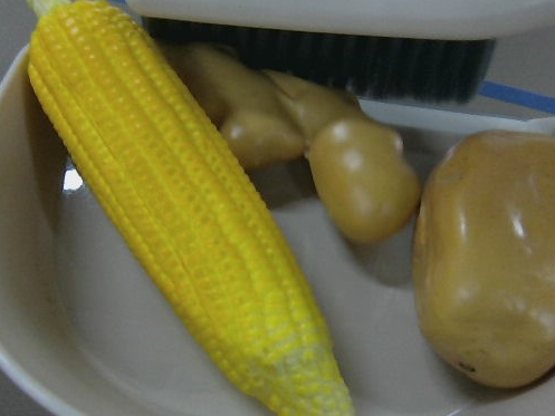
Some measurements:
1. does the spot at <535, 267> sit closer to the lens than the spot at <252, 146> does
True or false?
True.
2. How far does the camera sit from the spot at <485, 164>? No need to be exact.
18 cm.
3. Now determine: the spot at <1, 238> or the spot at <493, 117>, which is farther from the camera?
The spot at <493, 117>.
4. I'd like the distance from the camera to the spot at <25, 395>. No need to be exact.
18 cm.
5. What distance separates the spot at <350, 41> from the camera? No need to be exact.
21 cm.
